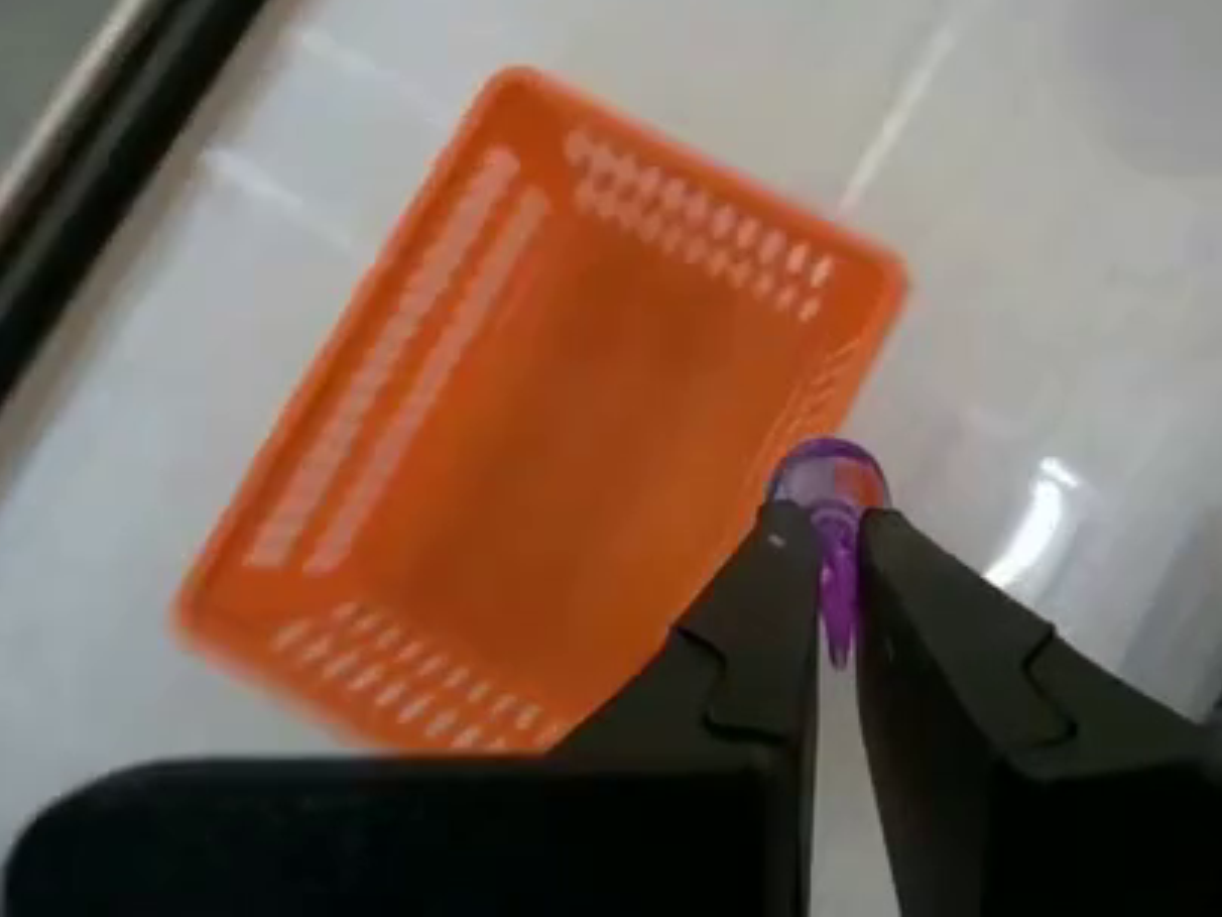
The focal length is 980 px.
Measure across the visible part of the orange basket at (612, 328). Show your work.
True span: about 15.1 cm
Edges: (370, 735), (712, 164)
Apparent span = sqrt((712 - 370)^2 + (735 - 164)^2) = 666 px
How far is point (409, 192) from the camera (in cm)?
29.5
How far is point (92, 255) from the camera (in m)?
0.291
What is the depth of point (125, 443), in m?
0.285
